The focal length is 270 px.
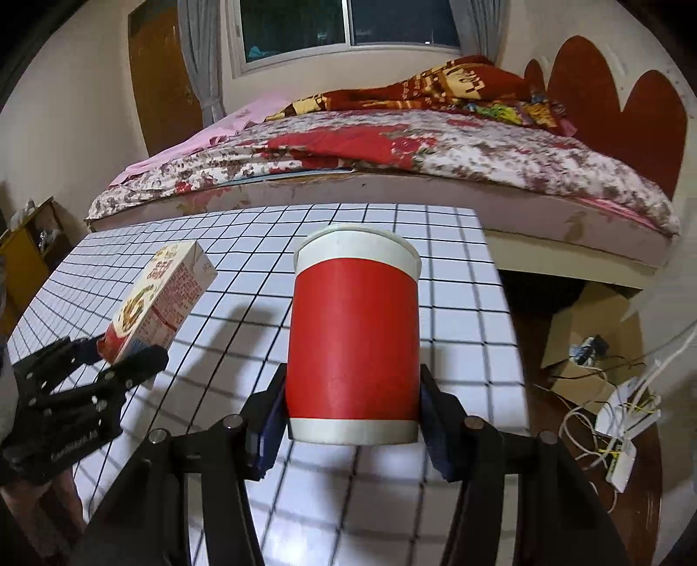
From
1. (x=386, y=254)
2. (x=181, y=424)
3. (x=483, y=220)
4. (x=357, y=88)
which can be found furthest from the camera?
(x=357, y=88)

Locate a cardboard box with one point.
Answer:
[584, 348]

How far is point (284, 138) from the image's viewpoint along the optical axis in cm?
46.6

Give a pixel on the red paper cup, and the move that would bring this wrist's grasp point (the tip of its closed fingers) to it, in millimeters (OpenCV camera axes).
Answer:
[353, 340], offset (0, -23, -41)

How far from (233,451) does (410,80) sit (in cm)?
170.9

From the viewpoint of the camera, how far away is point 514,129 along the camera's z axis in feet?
2.18

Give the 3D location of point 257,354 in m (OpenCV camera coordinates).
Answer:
(-0.083, 0.047, 0.223)

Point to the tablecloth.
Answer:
(458, 304)

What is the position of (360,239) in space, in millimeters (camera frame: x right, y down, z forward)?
(4, -24, 102)

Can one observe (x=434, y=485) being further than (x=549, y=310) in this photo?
No

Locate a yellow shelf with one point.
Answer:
[26, 257]

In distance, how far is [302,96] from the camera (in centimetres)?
143.3

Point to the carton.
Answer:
(163, 296)

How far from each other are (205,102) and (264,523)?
7.429 ft

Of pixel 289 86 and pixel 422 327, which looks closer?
pixel 422 327

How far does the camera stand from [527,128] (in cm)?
74.9

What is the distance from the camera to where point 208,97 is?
1328 mm

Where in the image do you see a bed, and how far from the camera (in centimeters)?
(435, 152), 39.6 centimeters

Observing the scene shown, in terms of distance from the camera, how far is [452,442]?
0.07 meters

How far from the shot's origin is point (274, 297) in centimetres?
27.4

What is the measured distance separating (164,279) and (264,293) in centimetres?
13.4

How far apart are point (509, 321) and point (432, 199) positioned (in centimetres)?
29.3

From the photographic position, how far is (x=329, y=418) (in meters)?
0.08
